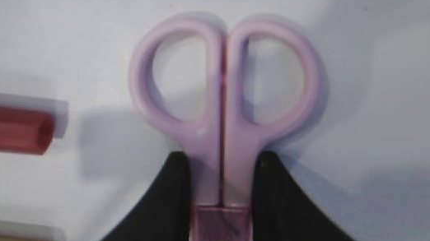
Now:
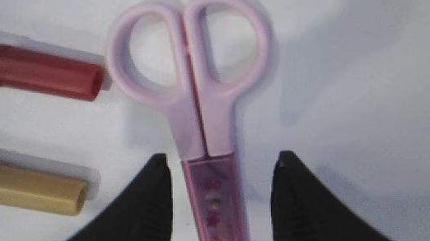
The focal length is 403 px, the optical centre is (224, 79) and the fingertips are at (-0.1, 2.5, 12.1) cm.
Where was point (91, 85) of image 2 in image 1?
[36, 137]
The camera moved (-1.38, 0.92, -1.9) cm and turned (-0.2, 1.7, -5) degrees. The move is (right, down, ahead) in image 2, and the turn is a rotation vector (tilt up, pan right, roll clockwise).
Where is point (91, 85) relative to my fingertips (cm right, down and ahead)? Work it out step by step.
In image 1: (36, 137)
Lens distortion: small
With the camera's turn undone = (36, 137) rotated by (0.2, -1.7, 5) degrees = (17, 119)
Disparity in x = 17 − 91 = -74 px
Pixels from centre = 17 − 224 = -207 px
Depth = (focal length × move right − pixels from centre × move ahead) / disparity = (403 × (-1.38) − (-207) × (-1.9)) / (-74) = (-556.14 − 393.3) / (-74) = -949.44 / (-74) = 12.8 cm
Right of the camera = (x − centre x) × depth / focal length = (91 − 224) × 12.8 / 403 = -4.2 cm
Down from the camera = (y − centre y) × depth / focal length = (85 − 79) × 12.8 / 403 = 0.2 cm
Offset = (right, down, depth) − fingertips = (-4.2, 0.2, 12.8) − (-0.1, 2.5, 12.1) = (-4.1, -2.3, 0.7) cm
Between the fingers? no
